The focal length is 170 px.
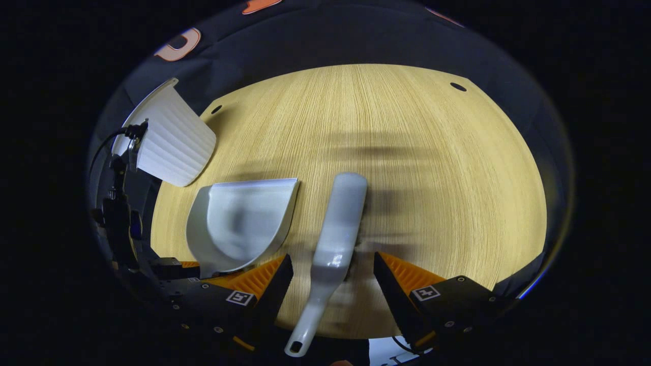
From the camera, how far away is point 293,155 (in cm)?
22.2

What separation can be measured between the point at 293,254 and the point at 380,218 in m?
0.107

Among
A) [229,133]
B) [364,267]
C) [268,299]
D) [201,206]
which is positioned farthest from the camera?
[229,133]

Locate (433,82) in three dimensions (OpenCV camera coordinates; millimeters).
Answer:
(261, -290, 249)

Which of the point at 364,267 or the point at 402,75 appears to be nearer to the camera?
the point at 364,267

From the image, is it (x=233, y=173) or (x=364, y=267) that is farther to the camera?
(x=233, y=173)

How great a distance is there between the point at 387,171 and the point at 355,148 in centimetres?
5.6

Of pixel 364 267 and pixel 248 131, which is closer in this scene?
pixel 364 267

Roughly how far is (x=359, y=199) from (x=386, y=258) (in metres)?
0.069

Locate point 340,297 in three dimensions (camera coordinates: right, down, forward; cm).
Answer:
(1.5, 13.6, 13.8)

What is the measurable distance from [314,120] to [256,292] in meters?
0.264

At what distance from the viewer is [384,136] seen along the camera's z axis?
0.208 meters

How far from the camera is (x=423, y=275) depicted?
8.4 cm

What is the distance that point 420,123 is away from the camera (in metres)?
0.207

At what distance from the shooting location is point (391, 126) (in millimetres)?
213

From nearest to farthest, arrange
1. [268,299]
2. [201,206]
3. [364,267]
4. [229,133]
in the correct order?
[268,299] → [364,267] → [201,206] → [229,133]

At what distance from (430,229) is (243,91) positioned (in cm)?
60.5

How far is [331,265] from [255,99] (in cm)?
42.9

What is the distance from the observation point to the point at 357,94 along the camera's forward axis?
25.9 cm

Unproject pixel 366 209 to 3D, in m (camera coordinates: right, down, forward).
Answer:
(0.044, 0.028, 0.175)

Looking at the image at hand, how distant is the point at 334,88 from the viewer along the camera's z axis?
0.924 ft

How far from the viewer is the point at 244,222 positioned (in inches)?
7.67

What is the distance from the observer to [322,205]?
0.184 meters
